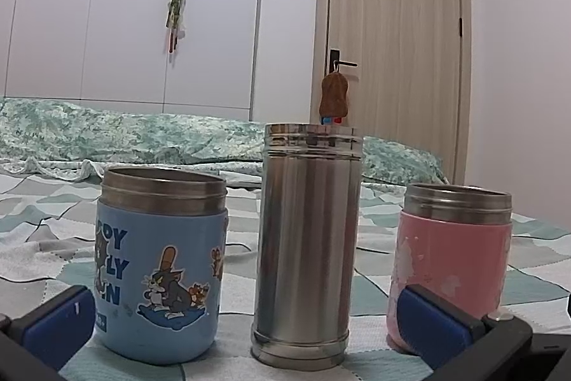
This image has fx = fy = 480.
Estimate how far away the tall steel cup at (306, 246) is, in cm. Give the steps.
Physical size ≈ 5.9 cm
Edges: (258, 244), (355, 250)
Size in pixels = √((355 - 258)² + (250 - 244)²) = 97 px
Distance = focal length · physical size / size in pixels = 480 · 5.9 / 97 = 29.2 cm
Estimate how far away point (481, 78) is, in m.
2.422
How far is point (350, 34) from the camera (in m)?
2.396
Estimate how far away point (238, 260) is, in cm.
50.9
